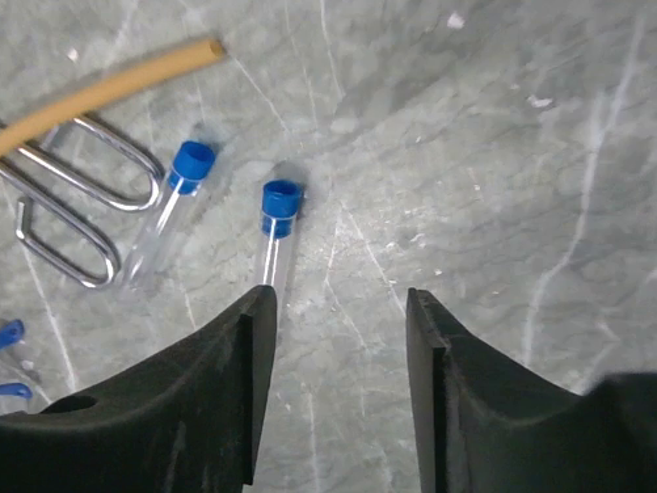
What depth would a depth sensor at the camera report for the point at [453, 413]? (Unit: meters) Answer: ~0.07 m.
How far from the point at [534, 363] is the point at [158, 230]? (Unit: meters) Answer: ~0.16 m.
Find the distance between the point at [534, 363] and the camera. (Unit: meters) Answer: ~0.22 m.
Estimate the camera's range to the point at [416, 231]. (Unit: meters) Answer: ~0.20 m.
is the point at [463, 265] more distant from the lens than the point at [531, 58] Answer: Yes.
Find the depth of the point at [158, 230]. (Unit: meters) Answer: ~0.23 m.
